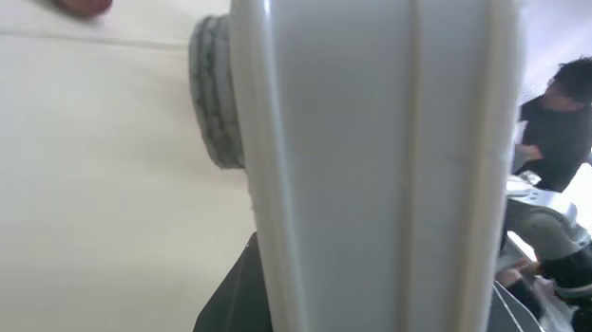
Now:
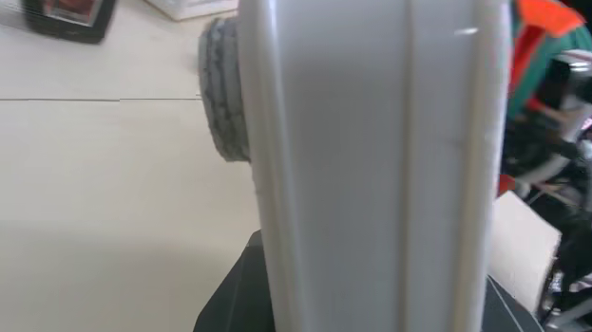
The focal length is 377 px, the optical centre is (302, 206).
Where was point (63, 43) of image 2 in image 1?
out of view
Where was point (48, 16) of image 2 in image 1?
out of view
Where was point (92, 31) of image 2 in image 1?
out of view
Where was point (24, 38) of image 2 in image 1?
out of view
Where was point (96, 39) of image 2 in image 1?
out of view
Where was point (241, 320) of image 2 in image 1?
on the gripper
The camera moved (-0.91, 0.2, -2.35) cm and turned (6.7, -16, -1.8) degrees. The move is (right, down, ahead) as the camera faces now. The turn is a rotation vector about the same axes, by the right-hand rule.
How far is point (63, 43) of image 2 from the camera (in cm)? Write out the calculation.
In image 1: out of view, so can't triangulate
Depth by eye ≈ 34.9 cm
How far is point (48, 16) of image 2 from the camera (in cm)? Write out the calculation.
In image 1: out of view, so can't triangulate
Depth by eye ≈ 35.8 cm
